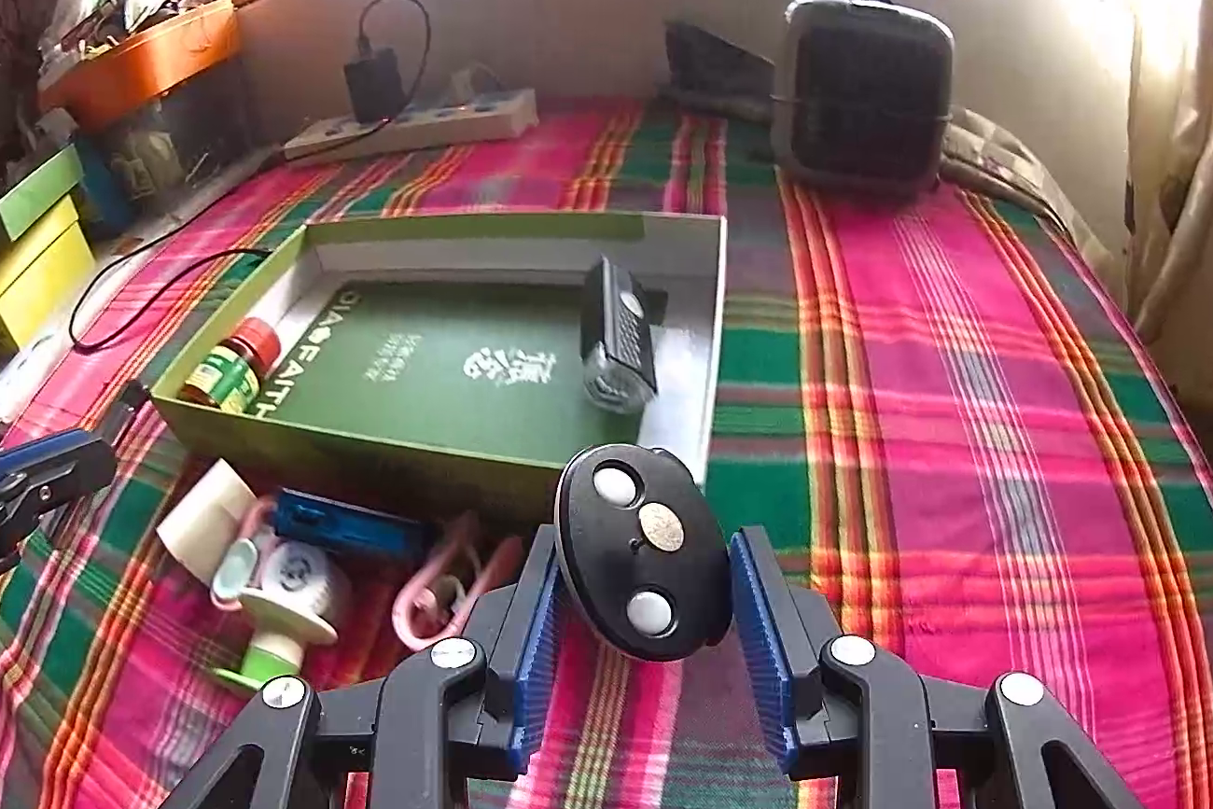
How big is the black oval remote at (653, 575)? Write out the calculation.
Physical span ≈ 4.6 cm
Edges: (594, 447), (690, 655)
Span in pixels = sqrt((690 - 594)^2 + (655 - 447)^2) = 229 px
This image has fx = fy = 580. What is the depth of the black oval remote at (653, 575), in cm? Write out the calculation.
Distance = focal length * physical span / span in pixels = 580 * 4.6 / 229 = 11.7 cm
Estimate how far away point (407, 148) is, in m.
0.451
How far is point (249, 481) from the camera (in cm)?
19.8
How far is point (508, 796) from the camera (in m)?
0.124
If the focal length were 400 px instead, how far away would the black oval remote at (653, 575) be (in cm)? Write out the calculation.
Distance = focal length * physical span / span in pixels = 400 * 4.6 / 229 = 8.0 cm
